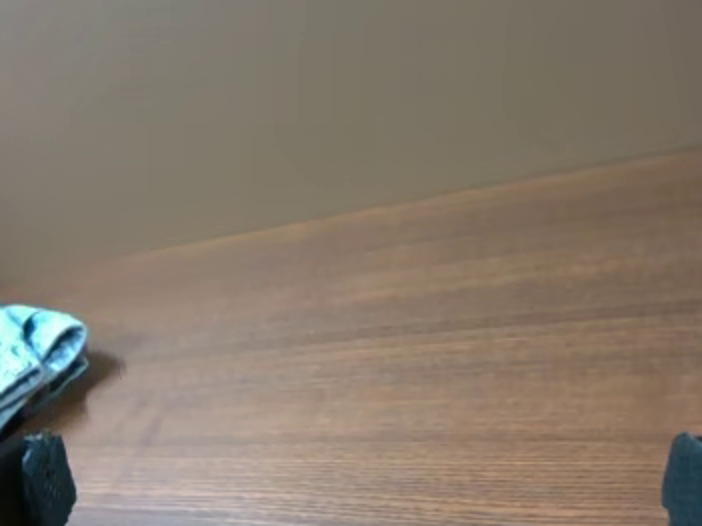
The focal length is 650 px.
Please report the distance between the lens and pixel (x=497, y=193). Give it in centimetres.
61.3
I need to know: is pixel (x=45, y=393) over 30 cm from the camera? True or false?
True
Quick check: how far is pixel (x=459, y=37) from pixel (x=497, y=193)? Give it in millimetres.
150
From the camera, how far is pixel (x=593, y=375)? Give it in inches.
14.4
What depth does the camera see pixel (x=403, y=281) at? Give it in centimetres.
53.6
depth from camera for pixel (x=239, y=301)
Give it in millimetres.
614
